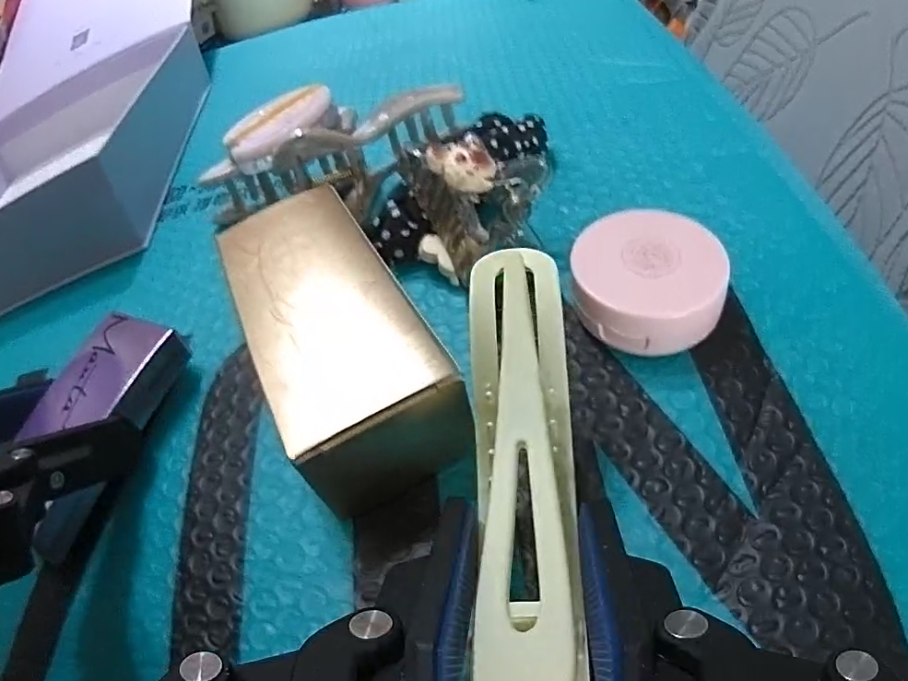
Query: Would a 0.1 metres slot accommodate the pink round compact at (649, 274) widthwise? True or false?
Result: True.
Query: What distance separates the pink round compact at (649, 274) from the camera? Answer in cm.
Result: 16.6
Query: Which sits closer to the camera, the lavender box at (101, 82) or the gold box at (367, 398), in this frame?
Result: gold box
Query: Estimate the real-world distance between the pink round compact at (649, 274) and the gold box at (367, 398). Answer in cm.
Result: 9.0
